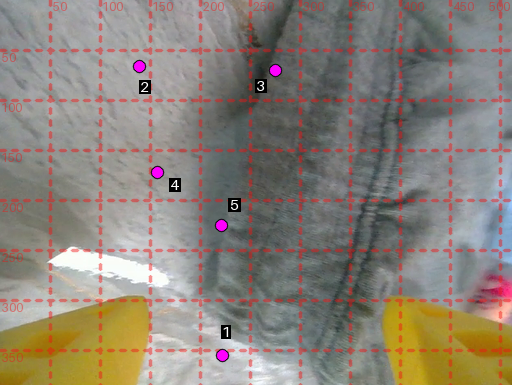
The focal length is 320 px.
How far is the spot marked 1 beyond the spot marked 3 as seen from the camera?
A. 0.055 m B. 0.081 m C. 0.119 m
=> A
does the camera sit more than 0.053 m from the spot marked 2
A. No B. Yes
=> B
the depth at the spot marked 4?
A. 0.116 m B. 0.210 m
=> A
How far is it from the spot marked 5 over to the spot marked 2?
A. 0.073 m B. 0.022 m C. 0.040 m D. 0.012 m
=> A
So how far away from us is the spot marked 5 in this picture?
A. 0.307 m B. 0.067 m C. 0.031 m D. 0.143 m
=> D
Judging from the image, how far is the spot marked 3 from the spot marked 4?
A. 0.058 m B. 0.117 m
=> A
